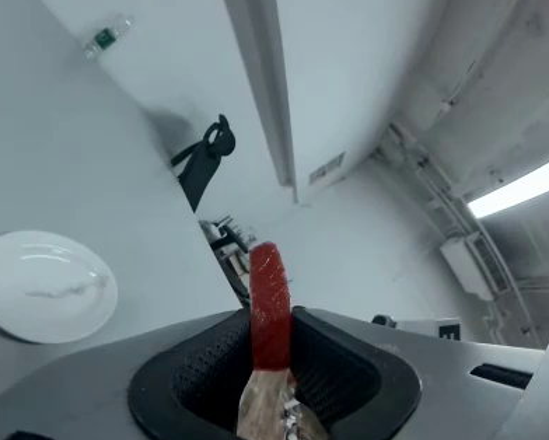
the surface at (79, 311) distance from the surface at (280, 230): 3.04 m
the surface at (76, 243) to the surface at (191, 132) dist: 1.13 m
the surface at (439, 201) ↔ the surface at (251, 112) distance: 2.79 m
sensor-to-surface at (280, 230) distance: 3.20 m
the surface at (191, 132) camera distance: 1.15 m
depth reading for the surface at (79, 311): 0.17 m
